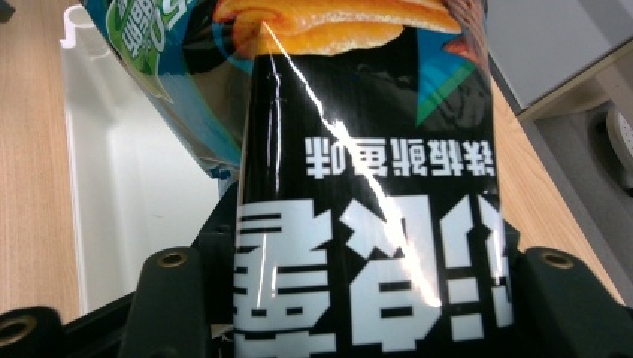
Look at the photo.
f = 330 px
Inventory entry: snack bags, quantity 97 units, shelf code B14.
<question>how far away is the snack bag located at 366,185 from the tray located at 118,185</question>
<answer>Roughly 23.9 cm</answer>
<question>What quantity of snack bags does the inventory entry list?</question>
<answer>The entry lists 97 units.</answer>
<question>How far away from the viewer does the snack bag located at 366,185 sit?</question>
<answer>Roughly 6.5 cm</answer>
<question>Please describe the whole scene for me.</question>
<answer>A gripper with dark jaws is at a shiny snack bag that appears upside down, with white Chinese characters on a black area and a picture of orange-brown food on a blue area. Behind it, a white plastic container sits on a light wood-grain surface. Grey surfaces are visible off to the right.</answer>
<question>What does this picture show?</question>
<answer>It shows a shiny black and blue snack bag between the dark jaws of a gripper, with a white plastic container and a light wood-grain surface behind it.</answer>
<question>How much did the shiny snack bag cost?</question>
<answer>I can't tell its price from the photo.</answer>
